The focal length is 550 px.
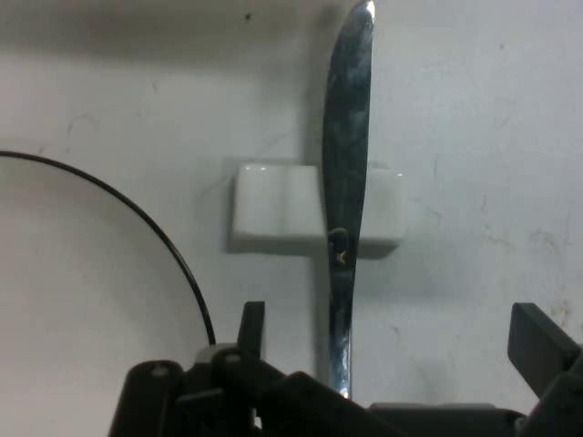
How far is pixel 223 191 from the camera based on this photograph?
0.25 meters

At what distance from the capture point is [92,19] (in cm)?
26.6

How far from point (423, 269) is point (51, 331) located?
0.540 feet

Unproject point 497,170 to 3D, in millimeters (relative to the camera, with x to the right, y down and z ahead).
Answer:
(96, -22, 259)

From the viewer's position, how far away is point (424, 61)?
267 mm

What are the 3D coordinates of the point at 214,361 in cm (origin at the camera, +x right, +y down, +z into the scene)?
(-1.8, 3.4, 12.9)

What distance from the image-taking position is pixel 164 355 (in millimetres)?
237

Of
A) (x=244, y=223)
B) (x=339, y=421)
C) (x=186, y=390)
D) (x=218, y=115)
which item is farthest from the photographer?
(x=218, y=115)

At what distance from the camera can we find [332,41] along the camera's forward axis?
26.8 centimetres

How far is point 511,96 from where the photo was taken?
0.27 m

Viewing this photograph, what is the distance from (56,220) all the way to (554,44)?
0.815 feet

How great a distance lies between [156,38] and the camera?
0.27 metres

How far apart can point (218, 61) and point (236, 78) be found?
0.01 meters

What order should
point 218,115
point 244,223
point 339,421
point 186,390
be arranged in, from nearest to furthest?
point 339,421
point 186,390
point 244,223
point 218,115

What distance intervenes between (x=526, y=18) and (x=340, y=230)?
5.71 inches

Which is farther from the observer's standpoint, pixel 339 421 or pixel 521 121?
pixel 521 121

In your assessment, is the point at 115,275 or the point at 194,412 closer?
the point at 194,412

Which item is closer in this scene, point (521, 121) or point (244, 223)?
point (244, 223)

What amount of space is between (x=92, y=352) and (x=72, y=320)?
17 mm

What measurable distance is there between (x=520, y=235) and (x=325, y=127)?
102 millimetres

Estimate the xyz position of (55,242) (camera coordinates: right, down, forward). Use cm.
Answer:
(-10.4, 1.1, 24.5)

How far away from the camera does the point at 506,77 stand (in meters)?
0.27

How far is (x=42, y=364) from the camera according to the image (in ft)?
0.77
